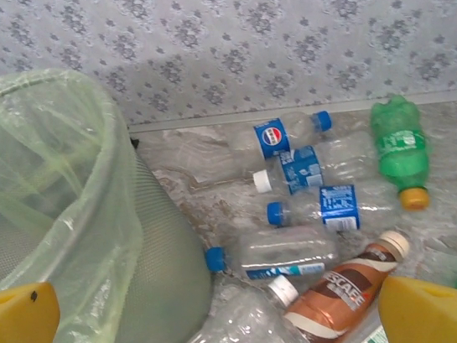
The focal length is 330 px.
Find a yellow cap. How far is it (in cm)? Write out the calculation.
Location: (413, 199)
Edges: (414, 188), (414, 210)
Size in the image = 210 - 188 = 22 px
Actual size: about 2.7 cm
Depth = focal length * actual size / size in the image = 330 * 2.7 / 22 = 40.5 cm
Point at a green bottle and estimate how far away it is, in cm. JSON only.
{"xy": [395, 125], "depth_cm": 41.9}
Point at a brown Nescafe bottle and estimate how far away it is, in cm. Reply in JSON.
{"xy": [332, 308], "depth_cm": 32.5}
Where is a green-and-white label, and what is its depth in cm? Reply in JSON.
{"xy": [404, 140], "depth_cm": 39.9}
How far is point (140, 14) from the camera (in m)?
0.491
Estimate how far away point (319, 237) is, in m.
0.376
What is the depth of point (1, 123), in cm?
34.0
